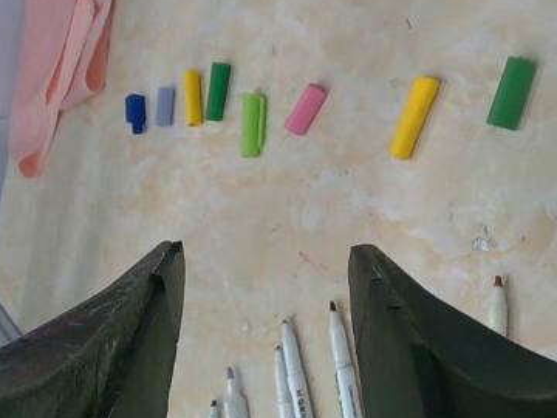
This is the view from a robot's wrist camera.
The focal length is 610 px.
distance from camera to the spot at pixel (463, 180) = 279 mm
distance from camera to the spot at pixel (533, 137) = 255 mm
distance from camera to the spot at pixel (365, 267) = 124 mm
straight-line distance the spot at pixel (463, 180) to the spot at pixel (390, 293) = 186 mm
